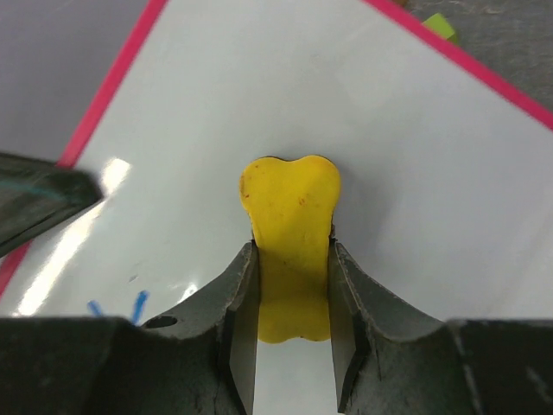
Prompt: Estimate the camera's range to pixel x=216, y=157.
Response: 150 millimetres

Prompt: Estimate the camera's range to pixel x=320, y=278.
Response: 138 millimetres

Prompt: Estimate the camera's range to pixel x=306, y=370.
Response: 160 millimetres

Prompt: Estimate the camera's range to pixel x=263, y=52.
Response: 147 millimetres

